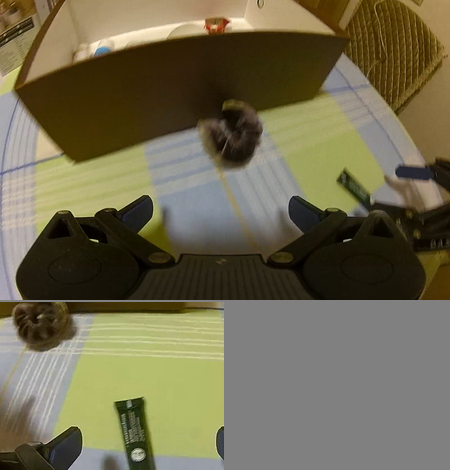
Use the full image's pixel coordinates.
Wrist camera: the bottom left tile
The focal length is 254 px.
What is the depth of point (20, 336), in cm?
25.4
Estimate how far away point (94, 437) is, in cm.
19.7
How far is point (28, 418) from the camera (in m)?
0.212
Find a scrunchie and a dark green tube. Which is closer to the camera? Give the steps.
Scrunchie: pixel (41, 330), depth ≈ 25.0 cm
Dark green tube: pixel (135, 439), depth ≈ 18.0 cm
Compare the depths: 18.0 < 25.0
Closer: dark green tube
